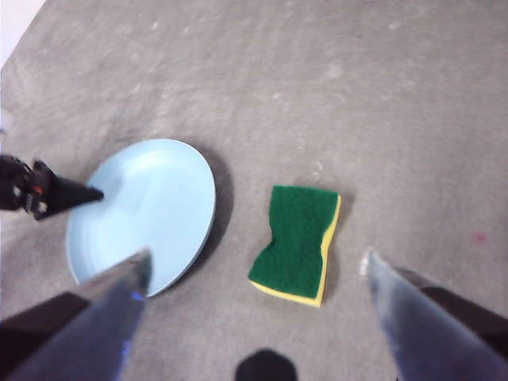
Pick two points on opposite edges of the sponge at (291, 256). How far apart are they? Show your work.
Real size ≈ 10.4 cm
Edge pixels: (283, 298), (305, 186)
Size in the image = √((305 - 283)² + (298 - 186)²) = 114 px
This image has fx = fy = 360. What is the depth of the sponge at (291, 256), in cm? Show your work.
Distance = focal length × real size / size in the image = 360 × 10.4 / 114 = 32.8 cm
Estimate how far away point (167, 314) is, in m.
0.379
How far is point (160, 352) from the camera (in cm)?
36.3
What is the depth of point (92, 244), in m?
0.443
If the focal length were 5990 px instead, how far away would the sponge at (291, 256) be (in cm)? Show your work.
Distance = focal length × real size / size in the image = 5990 × 10.4 / 114 = 546.5 cm
